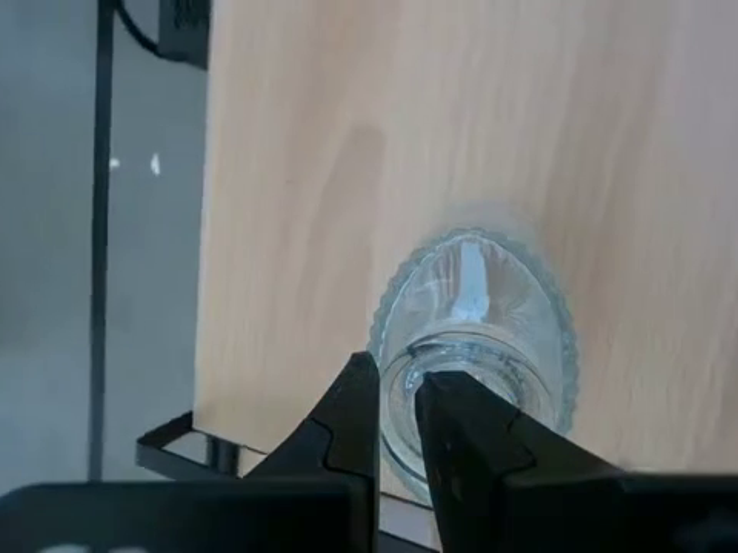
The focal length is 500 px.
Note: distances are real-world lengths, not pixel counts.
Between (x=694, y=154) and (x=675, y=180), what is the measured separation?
15mm

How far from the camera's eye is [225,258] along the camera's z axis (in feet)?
0.73

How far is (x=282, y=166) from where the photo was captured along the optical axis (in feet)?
0.76

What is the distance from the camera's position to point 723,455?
0.903ft

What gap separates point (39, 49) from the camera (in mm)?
1581

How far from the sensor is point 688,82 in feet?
0.86

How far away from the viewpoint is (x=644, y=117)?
27.2cm

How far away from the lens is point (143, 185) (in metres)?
1.48

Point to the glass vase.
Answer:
(478, 361)

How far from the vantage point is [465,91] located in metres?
0.30

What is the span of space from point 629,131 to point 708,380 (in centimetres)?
14.1

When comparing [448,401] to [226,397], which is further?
[226,397]

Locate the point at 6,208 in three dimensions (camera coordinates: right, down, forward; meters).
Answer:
(-1.312, -0.248, 1.726)

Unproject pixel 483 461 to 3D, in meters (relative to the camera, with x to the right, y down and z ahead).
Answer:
(0.014, 0.023, 0.062)

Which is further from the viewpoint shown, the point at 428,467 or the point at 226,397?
the point at 226,397

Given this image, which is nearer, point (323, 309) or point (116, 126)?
point (323, 309)

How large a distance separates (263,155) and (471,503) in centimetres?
19.8

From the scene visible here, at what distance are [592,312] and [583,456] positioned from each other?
251 millimetres
